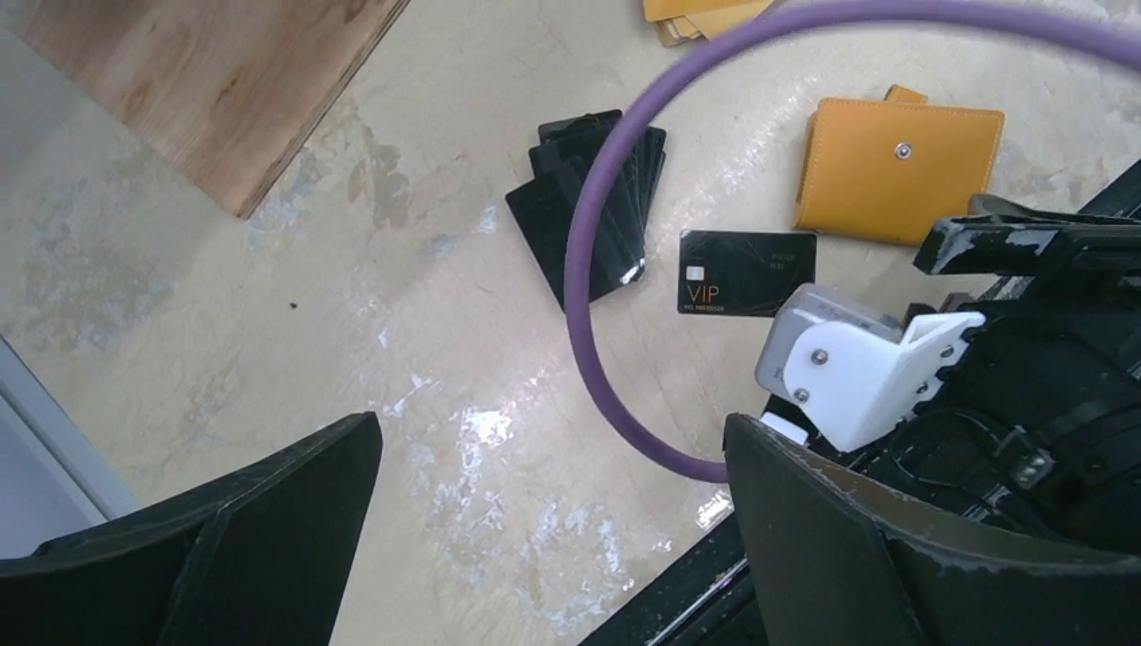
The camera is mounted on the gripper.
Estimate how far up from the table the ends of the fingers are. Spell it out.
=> two hundred thirty millimetres
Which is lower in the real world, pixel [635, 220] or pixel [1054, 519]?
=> pixel [635, 220]
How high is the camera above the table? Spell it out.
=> three hundred seventy-seven millimetres
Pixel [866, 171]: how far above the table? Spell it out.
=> thirty millimetres
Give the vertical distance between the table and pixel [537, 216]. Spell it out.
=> twenty-two millimetres
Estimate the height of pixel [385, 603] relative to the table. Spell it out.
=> zero millimetres
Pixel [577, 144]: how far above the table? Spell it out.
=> twenty-one millimetres
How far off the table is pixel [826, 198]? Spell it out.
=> twenty-seven millimetres
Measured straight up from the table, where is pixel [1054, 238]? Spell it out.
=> one hundred thirty-nine millimetres
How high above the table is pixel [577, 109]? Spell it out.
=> zero millimetres
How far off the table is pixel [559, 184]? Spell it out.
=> twenty-two millimetres
